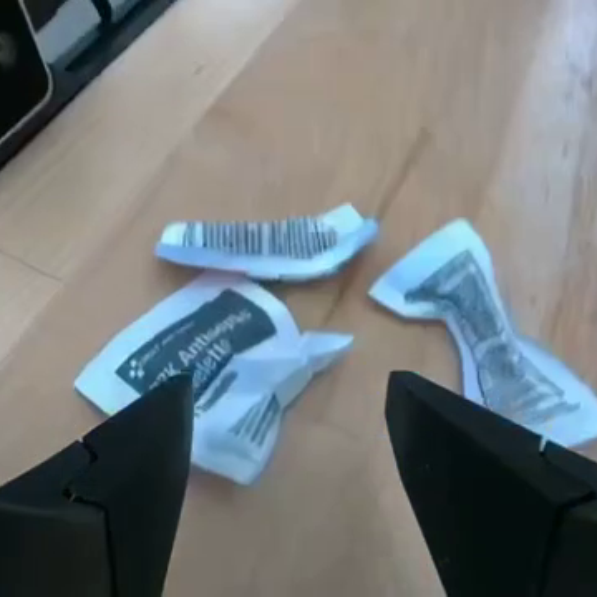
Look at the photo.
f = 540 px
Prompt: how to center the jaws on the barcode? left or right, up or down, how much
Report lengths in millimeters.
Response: Left: 3 mm and up: 19 mm.

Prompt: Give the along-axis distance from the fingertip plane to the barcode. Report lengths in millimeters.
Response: 45 mm.

